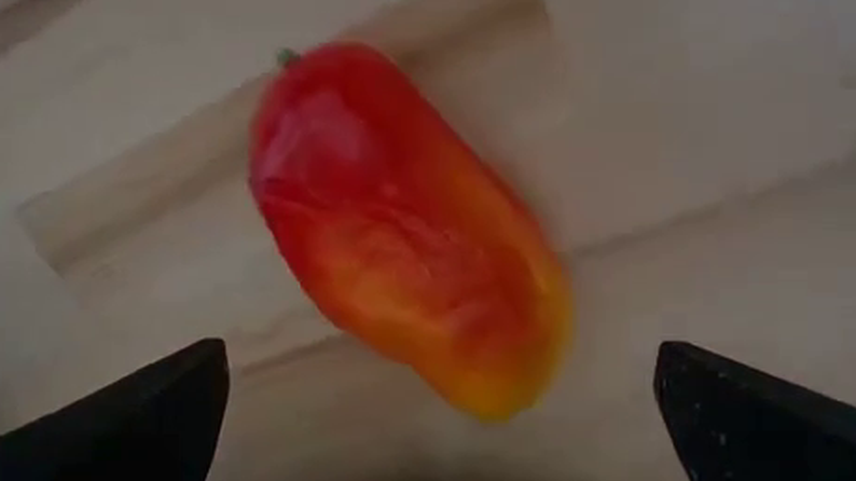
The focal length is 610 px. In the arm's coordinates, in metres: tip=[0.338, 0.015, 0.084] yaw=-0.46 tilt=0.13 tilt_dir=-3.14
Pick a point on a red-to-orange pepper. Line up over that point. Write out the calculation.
Red-to-orange pepper: at (413, 243)
Spot straight below the gripper: (456, 267)
Offset right in the image ≈ -0.011 m
Offset up in the image ≈ 0.006 m
Image right, in the arm's axes = (cos(yaw), sin(yaw)) = (cos(-0.46), sin(-0.46)) = (0.896, -0.444)
Image up, in the arm's axes = (-sin(yaw), cos(yaw)) = (0.444, 0.896)
Move = offset right * image right + offset up * image up = -0.011 * (0.896, -0.444) + 0.006 * (0.444, 0.896) = (-0.007, 0.010) m
Goal = tip + move = (0.338, 0.015) + (-0.007, 0.010) = (0.331, 0.025) m
Distance to move = sqrt((-0.007)^2 + 0.010^2) = 0.012 m
Lined up before moving (within 0.02 m)? 0.012 < 0.02, so yes
